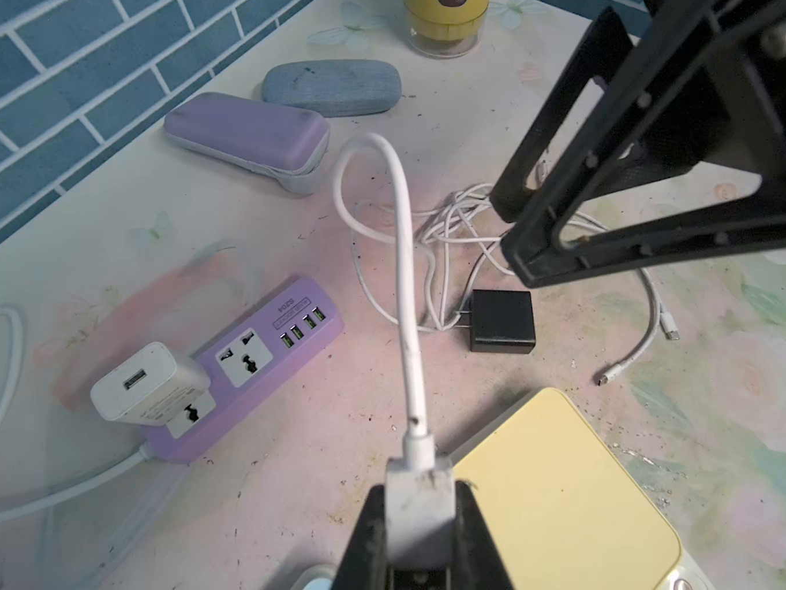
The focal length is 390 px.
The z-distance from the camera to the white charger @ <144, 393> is 232mm.
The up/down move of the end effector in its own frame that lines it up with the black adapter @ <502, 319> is 92mm down.
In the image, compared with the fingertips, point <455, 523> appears lower.
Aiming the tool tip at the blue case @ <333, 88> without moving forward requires 96mm left and 59mm up.
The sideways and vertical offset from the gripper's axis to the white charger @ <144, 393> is 164mm left and 79mm down.
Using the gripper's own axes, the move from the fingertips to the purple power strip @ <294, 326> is 99mm left, 92mm down and 196mm forward.
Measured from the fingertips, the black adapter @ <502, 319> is 235mm away.
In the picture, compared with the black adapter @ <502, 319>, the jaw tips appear lower.
